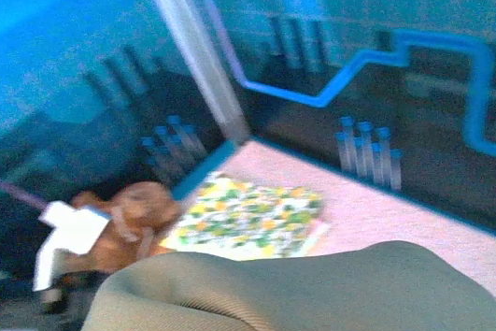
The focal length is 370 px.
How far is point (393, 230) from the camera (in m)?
0.61
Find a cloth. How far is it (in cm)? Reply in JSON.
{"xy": [239, 220], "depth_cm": 65.7}
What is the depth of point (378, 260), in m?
0.12
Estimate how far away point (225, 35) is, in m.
0.69
